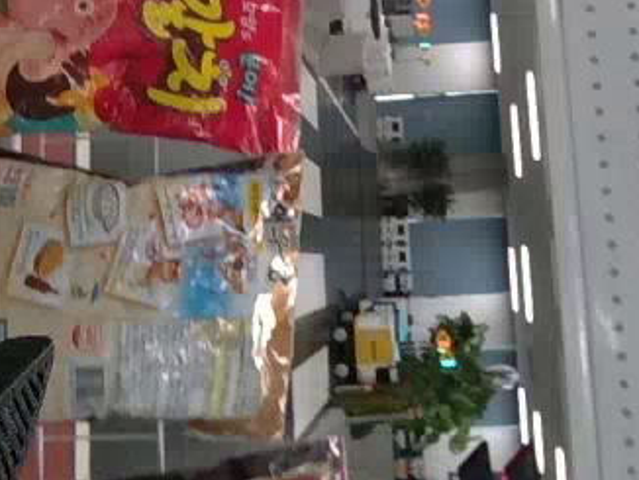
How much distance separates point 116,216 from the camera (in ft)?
1.348

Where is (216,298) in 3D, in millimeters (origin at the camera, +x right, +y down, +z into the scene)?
(-55, 31, 430)

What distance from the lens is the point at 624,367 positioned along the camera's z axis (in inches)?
17.56

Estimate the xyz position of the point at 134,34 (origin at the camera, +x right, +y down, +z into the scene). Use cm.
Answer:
(-10.5, -11.7, 43.1)

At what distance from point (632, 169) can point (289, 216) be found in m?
0.204

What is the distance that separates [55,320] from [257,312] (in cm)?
10.6

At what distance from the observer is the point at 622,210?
0.448 m

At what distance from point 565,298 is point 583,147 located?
0.090 m

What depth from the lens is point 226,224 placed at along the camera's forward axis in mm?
428

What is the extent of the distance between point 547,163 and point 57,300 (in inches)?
11.25

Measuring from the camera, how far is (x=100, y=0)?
0.425 metres

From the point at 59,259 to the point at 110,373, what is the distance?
0.065 meters

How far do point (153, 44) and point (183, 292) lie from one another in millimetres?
141

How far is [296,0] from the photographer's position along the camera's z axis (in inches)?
18.96

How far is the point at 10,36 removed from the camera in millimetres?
421

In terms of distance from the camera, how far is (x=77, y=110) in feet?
1.399

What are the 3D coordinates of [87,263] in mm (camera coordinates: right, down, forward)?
(-120, 11, 410)

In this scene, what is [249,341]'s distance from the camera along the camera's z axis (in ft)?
1.448
